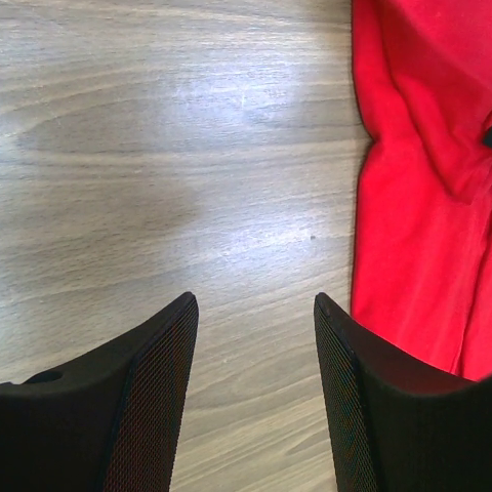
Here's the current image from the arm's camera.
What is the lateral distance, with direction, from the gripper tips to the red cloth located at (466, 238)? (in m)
right: 0.144 metres
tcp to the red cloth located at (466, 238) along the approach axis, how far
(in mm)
around 104 millimetres
